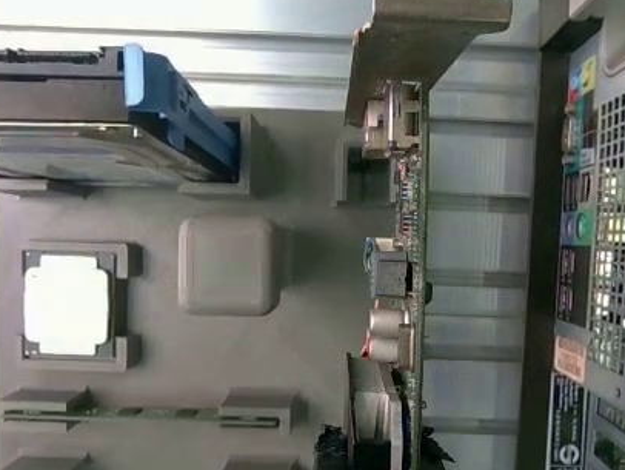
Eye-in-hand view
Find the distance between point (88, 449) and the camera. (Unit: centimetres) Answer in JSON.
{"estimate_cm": 32.1}
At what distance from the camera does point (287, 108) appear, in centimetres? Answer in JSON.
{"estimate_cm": 32.0}
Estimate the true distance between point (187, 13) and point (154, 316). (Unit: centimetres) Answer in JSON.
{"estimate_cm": 16.1}
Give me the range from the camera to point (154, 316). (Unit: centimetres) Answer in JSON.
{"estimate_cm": 32.1}
